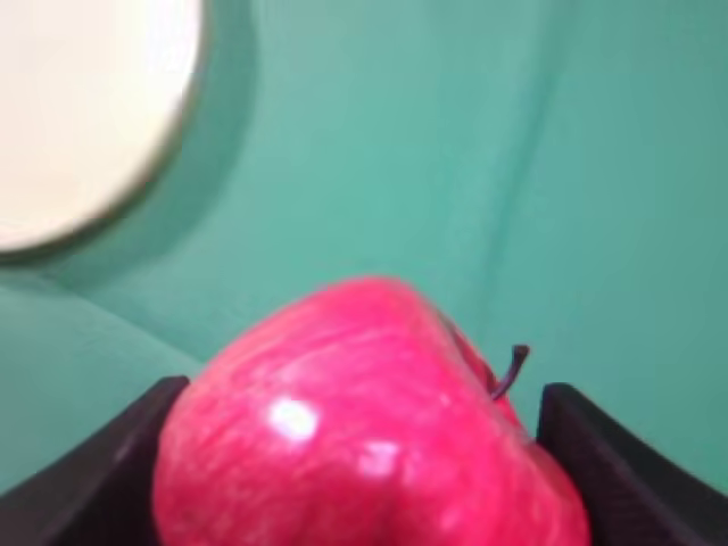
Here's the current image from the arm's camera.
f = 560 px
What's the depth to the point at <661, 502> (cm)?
About 7.6 centimeters.
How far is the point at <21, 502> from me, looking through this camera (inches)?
It's 2.9 inches away.
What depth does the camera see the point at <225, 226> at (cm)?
About 16.8 centimeters.
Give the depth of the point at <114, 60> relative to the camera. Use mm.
Approximately 176 millimeters.
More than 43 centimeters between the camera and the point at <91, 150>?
No.
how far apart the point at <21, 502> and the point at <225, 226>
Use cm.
Around 10.3 centimeters.
